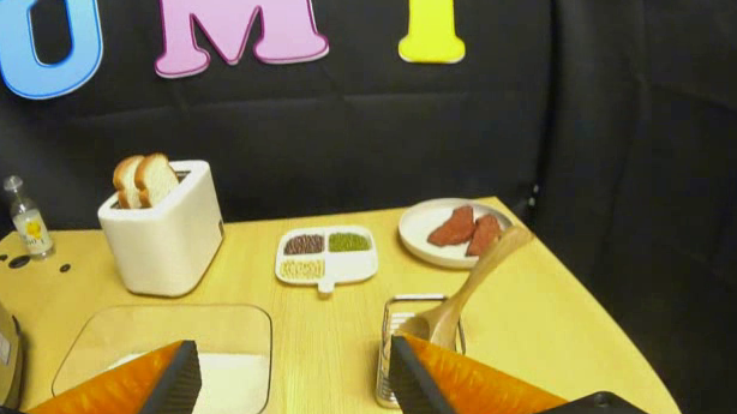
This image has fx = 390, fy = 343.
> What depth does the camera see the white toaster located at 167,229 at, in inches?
18.3 inches.
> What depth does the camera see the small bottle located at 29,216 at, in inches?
20.1 inches.
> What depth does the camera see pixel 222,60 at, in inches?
26.2 inches.
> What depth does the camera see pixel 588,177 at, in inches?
35.4 inches.
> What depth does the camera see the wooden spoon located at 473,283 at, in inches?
13.1 inches.
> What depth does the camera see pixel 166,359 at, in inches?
4.6 inches.
